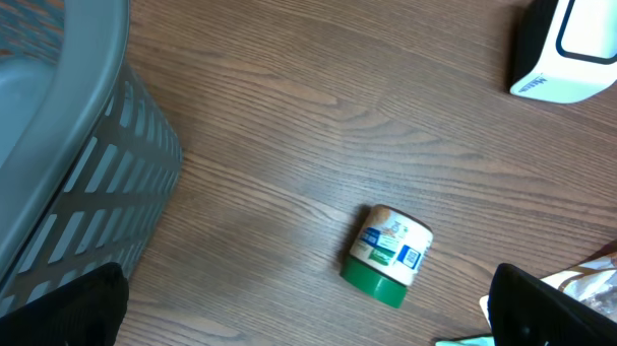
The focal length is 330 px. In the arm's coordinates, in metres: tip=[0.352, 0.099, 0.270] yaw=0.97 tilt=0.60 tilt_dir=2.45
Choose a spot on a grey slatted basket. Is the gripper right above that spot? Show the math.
Grey slatted basket: pixel (31, 187)
Where the gripper would land: (275, 231)
Error right in the image ≈ -0.075 m
Error up in the image ≈ 0.026 m
Image right, in the arm's axes = (cos(yaw), sin(yaw)) = (cos(0.97), sin(0.97)) = (0.565, 0.825)
Image up, in the arm's axes = (-sin(yaw), cos(yaw)) = (-0.825, 0.565)
Move = error right × image right + error up × image up = -0.075 × (0.565, 0.825) + 0.026 × (-0.825, 0.565) = (-0.064, -0.047) m
New position = tip + move = (0.352, 0.099) + (-0.064, -0.047) = (0.288, 0.052) m
Distance to move = √((-0.064)² + (-0.047)²) = 0.079 m
Lined up (within 0.02 m)? 0.079 ≥ 0.02, so no
